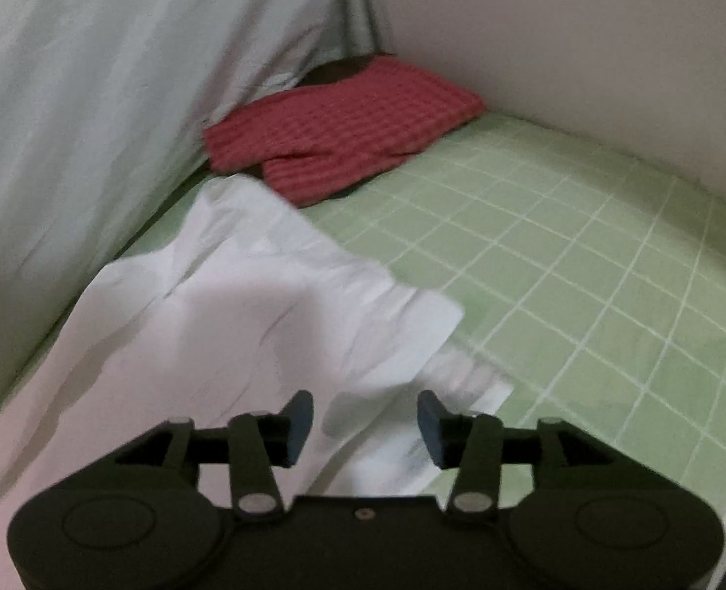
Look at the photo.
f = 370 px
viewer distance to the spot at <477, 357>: 7.7 in
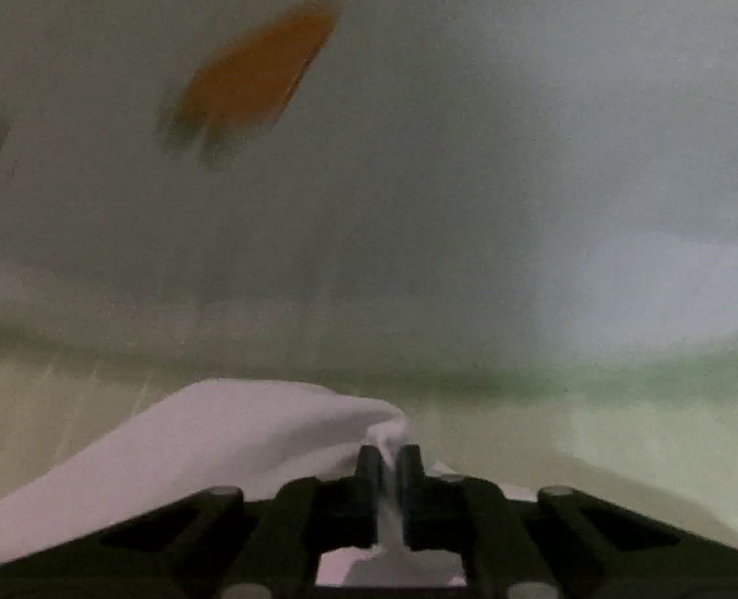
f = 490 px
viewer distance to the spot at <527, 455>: 8.3 in
